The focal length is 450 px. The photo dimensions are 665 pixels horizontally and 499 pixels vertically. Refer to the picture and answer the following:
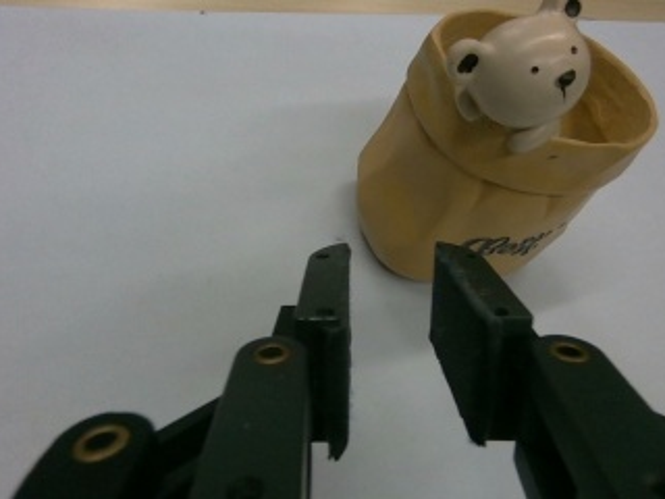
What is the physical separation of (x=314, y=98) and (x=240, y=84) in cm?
3.8

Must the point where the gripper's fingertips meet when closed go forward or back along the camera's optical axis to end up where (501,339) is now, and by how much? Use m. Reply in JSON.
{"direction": "back", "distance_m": 0.042}

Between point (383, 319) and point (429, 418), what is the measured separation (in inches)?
1.50

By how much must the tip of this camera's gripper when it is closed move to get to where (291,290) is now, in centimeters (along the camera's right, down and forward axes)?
(-3.0, 0.7, 5.4)

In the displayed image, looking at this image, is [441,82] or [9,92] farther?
[9,92]

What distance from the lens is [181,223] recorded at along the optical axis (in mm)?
174

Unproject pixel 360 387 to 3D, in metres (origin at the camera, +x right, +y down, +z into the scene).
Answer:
(0.010, 0.046, 0.150)

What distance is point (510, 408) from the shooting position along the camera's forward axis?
7.3cm

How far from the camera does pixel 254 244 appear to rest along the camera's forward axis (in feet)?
0.574

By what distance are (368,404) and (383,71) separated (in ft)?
0.626

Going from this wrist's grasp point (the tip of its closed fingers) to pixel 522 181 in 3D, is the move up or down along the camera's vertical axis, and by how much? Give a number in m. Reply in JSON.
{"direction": "up", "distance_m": 0.027}

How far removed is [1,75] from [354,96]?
160 mm

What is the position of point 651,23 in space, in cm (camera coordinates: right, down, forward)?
(28.5, -20.2, 38.6)

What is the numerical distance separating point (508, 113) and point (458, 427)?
10.1cm

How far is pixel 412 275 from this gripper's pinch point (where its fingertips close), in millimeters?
61

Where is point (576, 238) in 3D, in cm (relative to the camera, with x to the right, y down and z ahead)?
(11.8, -0.6, 21.2)

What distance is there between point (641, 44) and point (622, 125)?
29.6 cm

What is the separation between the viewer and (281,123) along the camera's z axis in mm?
217

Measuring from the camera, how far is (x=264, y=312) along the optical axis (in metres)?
0.159

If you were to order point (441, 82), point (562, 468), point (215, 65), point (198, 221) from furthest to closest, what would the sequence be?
point (215, 65) > point (198, 221) > point (441, 82) > point (562, 468)

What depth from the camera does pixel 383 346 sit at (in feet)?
0.527

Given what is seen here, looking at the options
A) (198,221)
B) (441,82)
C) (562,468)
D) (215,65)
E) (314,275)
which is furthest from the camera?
(215,65)

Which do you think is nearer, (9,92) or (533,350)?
(533,350)

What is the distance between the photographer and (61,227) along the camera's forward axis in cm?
16.3

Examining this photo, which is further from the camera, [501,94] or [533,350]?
[501,94]

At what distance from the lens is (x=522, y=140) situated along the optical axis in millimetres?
116

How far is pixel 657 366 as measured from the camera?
178mm
